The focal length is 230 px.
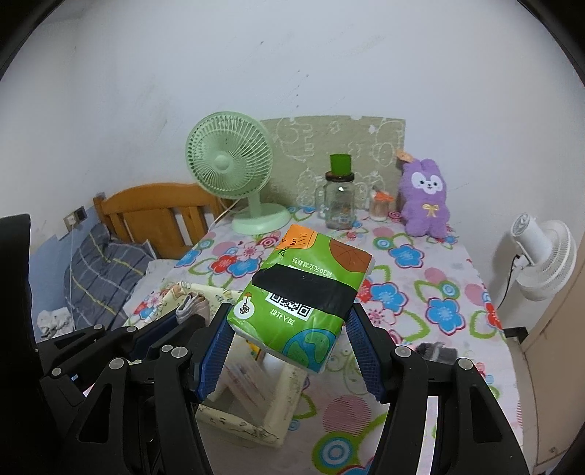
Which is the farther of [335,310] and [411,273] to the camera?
[411,273]

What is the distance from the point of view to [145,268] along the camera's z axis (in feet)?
2.71

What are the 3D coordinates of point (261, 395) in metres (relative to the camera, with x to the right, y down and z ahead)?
(-0.032, 0.157, 0.206)

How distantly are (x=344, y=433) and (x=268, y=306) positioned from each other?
0.702ft

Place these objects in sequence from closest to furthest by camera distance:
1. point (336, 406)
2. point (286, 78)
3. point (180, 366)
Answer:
point (180, 366) < point (336, 406) < point (286, 78)

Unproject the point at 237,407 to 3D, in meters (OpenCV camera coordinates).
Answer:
(-0.066, 0.194, 0.224)

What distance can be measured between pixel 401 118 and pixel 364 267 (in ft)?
1.91

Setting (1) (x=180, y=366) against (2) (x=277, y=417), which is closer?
(1) (x=180, y=366)

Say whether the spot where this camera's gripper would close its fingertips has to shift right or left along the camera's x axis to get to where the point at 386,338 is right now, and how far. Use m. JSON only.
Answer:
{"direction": "right", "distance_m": 0.039}

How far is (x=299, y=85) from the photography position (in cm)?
50.0

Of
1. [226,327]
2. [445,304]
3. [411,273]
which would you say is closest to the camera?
[226,327]

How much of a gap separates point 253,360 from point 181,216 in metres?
0.79

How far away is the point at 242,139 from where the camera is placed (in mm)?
415

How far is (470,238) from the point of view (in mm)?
599

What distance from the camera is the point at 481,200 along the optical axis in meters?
0.52

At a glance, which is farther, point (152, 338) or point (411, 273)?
point (411, 273)

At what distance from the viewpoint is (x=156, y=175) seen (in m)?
0.77

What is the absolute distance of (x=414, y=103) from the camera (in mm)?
443

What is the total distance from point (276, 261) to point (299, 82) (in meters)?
0.60

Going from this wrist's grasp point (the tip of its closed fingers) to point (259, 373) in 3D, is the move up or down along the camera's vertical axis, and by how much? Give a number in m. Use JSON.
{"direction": "down", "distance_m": 0.098}

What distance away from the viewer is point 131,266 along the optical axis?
80.3cm

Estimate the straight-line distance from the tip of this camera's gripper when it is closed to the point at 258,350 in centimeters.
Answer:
17.0

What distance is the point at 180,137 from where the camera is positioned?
0.66 metres

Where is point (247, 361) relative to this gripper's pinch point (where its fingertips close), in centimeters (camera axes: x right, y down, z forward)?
(-4.9, 8.8, 10.0)

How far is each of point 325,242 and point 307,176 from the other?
1.887 ft

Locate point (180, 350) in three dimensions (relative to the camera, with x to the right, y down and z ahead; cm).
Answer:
(-4.3, 3.9, 7.4)

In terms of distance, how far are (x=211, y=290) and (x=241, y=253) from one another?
0.25 metres
